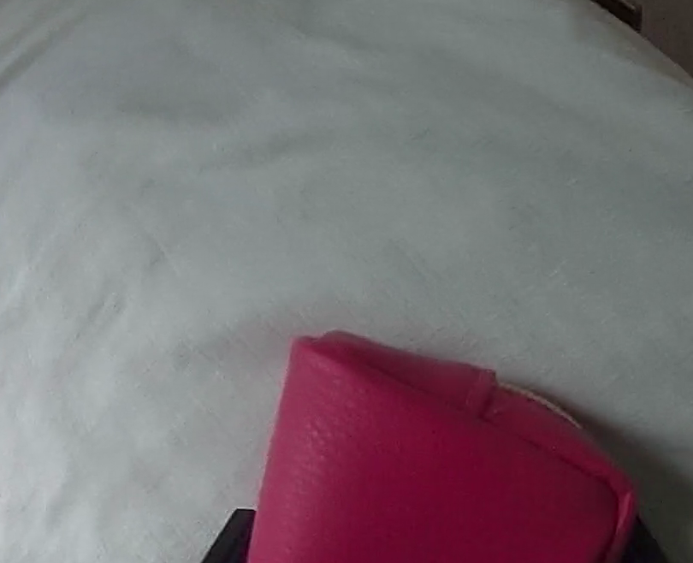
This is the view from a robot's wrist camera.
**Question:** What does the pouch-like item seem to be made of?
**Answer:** Leather or imitation leather.

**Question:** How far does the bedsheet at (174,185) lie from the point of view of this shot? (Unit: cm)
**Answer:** 15.2 centimetres.

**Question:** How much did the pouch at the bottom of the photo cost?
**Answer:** Can't tell from the photo.

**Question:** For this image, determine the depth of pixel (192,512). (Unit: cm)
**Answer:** 12.7 centimetres.

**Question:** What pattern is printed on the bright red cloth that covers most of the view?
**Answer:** The cloth is plain and whitish, not red.

